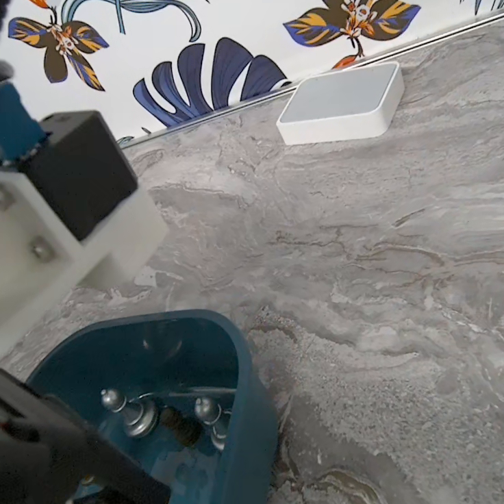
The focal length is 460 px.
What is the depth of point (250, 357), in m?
0.227
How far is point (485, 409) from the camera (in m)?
0.230
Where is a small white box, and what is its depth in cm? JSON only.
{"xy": [344, 103], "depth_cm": 40.9}
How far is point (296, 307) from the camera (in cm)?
32.4
